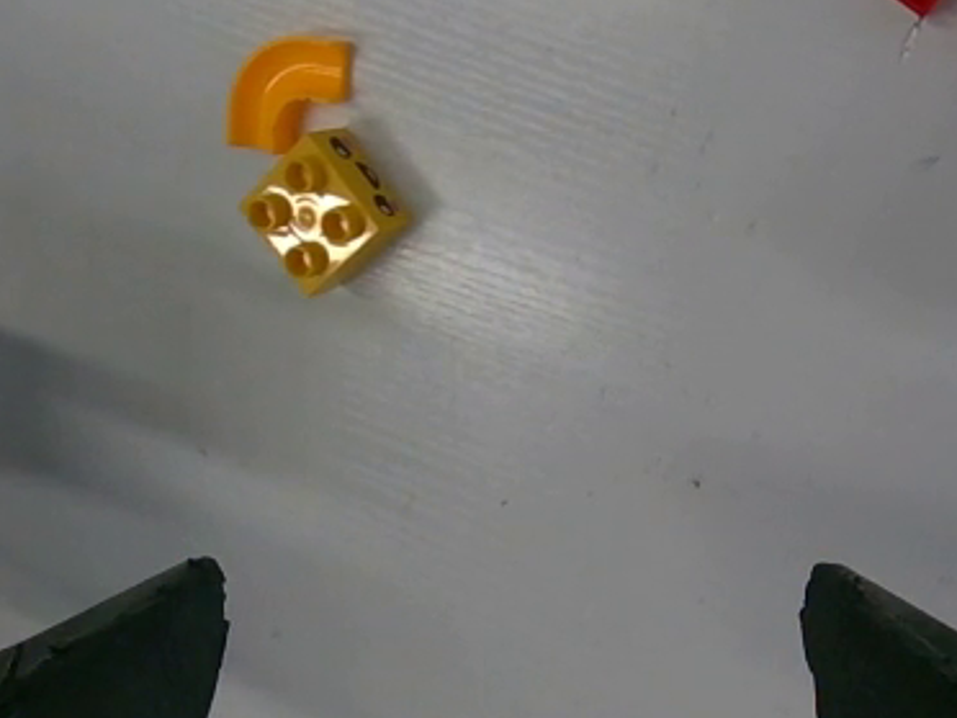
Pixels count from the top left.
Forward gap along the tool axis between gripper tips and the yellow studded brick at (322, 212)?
0.138 meters more.
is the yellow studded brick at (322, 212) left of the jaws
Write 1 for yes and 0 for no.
1
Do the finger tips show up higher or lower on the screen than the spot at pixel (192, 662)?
In the image, the finger tips appear higher than the spot at pixel (192, 662).
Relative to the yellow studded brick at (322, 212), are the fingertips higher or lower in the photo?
In the photo, the fingertips appear lower than the yellow studded brick at (322, 212).
